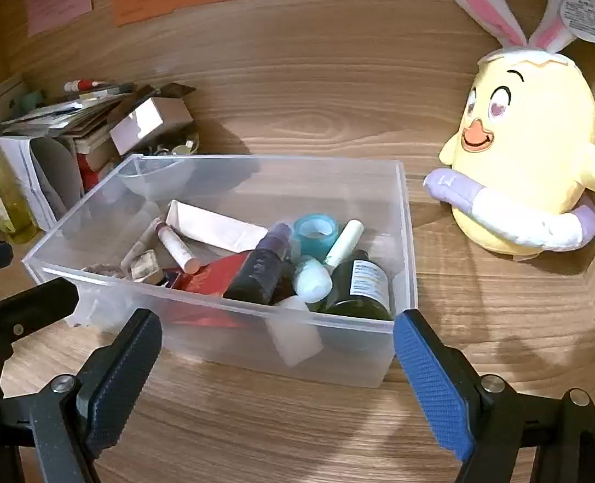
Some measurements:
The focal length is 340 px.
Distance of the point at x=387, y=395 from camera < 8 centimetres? nope
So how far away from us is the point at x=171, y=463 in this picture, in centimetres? Roughly 15.7 centimetres.
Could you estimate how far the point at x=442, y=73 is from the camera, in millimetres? 297 millimetres or so.
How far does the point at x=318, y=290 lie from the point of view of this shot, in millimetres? 203 millimetres, roughly.
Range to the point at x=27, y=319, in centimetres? 10.3 centimetres.
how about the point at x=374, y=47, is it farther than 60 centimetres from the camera nope
